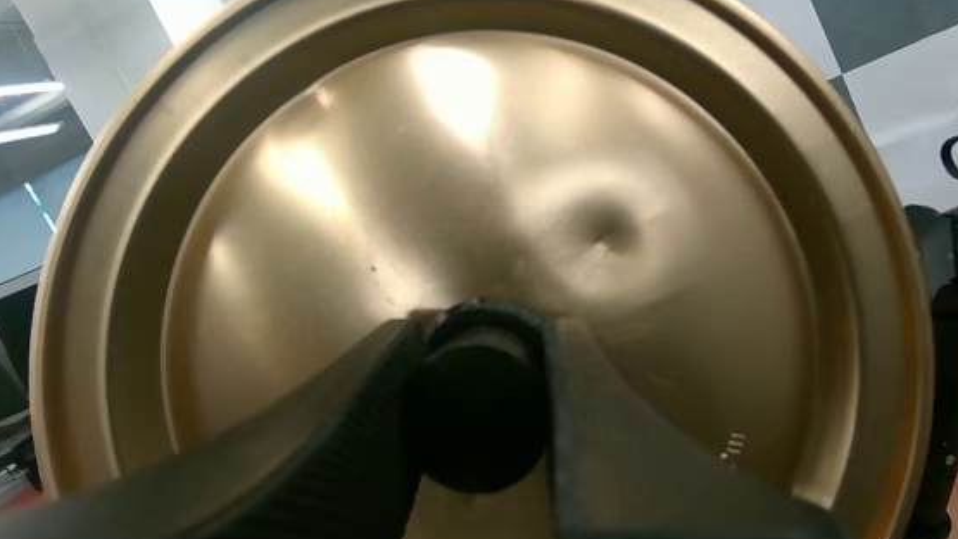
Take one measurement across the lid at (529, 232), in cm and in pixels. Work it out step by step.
Actual span: about 17.7 cm
Edges: (73, 191), (916, 267)
Span in the image = sqrt((916 - 73)^2 + (267 - 191)^2) = 846 px
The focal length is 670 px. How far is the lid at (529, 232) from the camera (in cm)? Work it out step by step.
Distance from the camera = focal length * actual span / span in the image = 670 * 17.7 / 846 = 14.0 cm
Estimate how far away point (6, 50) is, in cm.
447.0
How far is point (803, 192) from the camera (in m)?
0.145
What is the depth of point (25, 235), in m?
4.785
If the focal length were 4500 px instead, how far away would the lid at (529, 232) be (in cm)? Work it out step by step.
Distance from the camera = focal length * actual span / span in the image = 4500 * 17.7 / 846 = 94.1 cm
